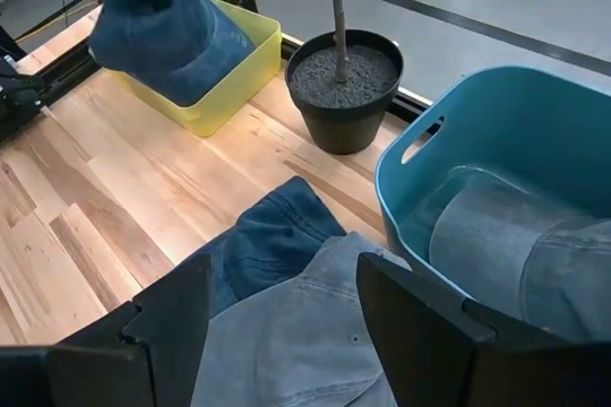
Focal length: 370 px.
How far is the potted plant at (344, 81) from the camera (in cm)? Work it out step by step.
Real span ≈ 12.5 cm
Edges: (309, 129), (379, 35)
Span in pixels = √((379 - 309)² + (129 - 35)²) = 117 px
Depth = focal length · real span / span in pixels = 370 · 12.5 / 117 = 39.5 cm
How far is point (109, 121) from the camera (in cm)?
56.8
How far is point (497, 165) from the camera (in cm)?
38.1
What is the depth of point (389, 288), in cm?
8.5
